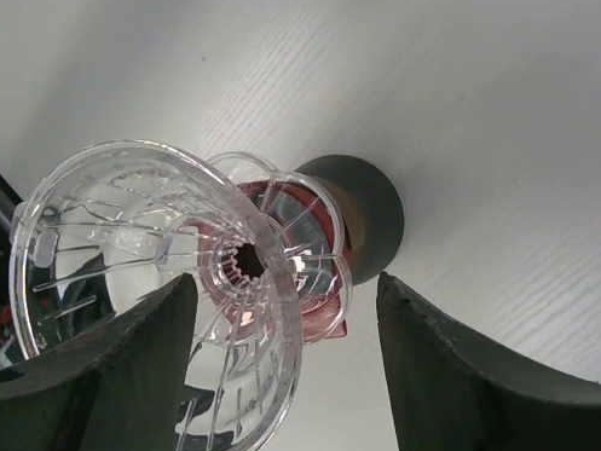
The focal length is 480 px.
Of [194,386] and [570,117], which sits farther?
[570,117]

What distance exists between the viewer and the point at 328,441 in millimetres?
364

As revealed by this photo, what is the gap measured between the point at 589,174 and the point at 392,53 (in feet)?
0.455

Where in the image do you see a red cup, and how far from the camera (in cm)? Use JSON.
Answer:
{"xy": [317, 253], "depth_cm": 19.8}

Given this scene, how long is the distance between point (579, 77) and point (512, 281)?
0.126 m

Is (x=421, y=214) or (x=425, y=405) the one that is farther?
(x=421, y=214)

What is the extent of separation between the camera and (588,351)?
0.289m

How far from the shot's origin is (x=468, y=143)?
11.58 inches

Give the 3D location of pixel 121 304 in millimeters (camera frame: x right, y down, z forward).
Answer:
(-68, 30, 179)

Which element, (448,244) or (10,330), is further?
(10,330)

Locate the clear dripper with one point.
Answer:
(142, 289)

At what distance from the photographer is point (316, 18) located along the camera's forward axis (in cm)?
31.5

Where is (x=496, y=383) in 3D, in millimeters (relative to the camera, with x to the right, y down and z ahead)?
(29, 23, 70)

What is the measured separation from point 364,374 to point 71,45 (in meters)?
0.354

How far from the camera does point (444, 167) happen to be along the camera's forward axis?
30.2cm

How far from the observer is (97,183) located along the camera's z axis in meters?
0.151

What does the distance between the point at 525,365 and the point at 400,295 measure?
0.043m

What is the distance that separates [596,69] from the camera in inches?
10.39

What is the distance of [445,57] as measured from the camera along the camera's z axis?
29.1cm
